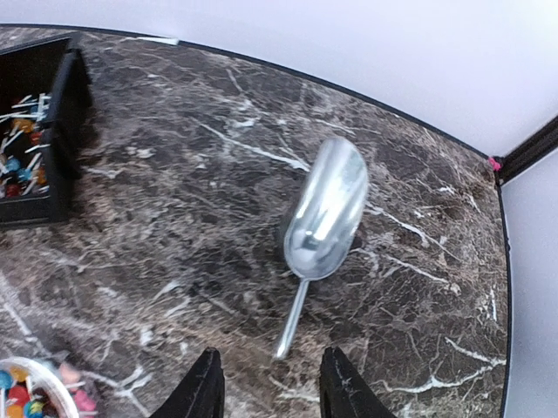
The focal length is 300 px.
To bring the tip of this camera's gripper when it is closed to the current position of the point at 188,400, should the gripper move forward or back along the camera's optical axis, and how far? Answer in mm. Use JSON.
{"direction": "back", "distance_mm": 32}

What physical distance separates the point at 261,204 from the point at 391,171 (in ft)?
0.512

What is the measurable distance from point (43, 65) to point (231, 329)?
0.312m

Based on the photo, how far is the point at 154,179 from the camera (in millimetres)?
254

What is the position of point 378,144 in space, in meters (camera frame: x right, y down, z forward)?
(0.127, -0.076, 0.330)

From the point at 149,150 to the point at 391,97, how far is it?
1.070 feet

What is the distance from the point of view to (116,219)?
232 mm

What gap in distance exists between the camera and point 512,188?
0.396 metres

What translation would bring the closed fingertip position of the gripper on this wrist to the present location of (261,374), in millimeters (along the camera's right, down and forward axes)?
(-7, 76, 114)

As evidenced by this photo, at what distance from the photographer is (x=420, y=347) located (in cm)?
24.0

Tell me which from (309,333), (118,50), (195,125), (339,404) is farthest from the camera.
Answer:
(118,50)

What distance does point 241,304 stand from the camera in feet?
0.745

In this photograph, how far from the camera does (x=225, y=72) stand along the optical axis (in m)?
0.325

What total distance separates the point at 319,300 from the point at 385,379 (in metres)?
0.098

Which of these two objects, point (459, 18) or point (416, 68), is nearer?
point (459, 18)

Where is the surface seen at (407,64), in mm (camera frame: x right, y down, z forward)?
(174, -186, 323)

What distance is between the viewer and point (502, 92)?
0.304 m

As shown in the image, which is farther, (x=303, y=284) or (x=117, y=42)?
(x=117, y=42)

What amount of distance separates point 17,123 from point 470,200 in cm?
54.7

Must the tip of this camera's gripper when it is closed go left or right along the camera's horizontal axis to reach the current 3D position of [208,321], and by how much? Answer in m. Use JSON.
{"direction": "left", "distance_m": 0.048}

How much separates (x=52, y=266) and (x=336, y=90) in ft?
1.198

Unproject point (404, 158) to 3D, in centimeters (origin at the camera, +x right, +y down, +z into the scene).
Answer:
(16.1, -6.2, 33.1)

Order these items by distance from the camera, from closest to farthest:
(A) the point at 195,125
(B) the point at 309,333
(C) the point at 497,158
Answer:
(B) the point at 309,333 → (A) the point at 195,125 → (C) the point at 497,158

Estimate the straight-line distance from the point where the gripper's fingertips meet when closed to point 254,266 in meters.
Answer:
0.150

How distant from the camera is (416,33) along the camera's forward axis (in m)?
0.281

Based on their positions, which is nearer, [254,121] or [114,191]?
[114,191]

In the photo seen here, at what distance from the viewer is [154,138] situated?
27.1 cm
